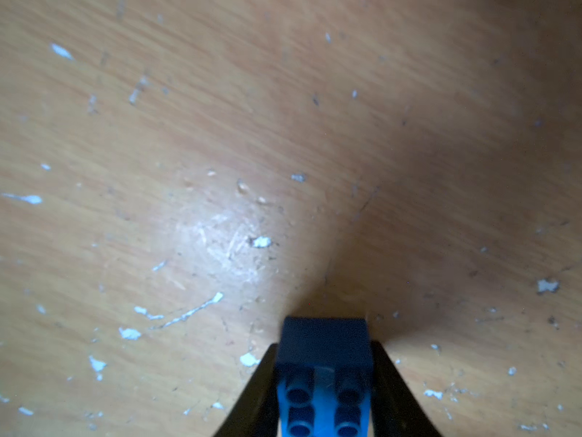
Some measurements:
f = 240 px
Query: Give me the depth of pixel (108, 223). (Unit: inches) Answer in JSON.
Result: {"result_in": 3.5}
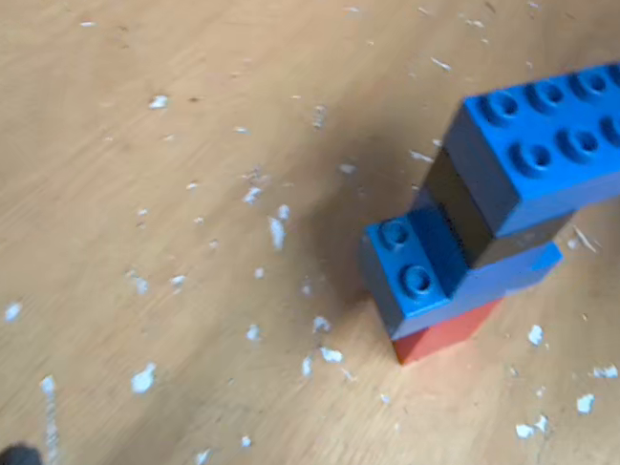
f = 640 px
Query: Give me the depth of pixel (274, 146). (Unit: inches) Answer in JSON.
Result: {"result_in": 11.4}
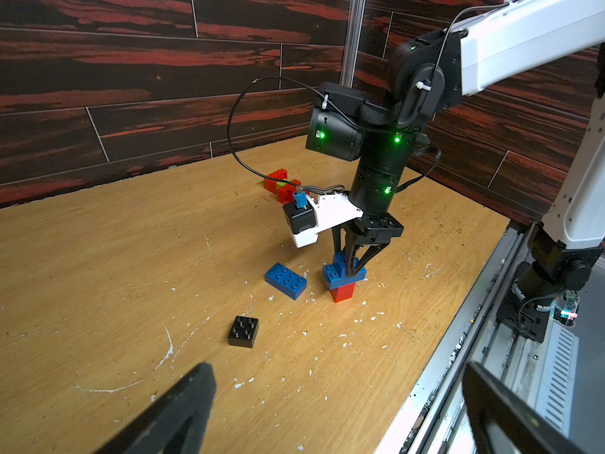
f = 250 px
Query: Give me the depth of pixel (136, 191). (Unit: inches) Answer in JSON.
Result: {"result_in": 23.4}
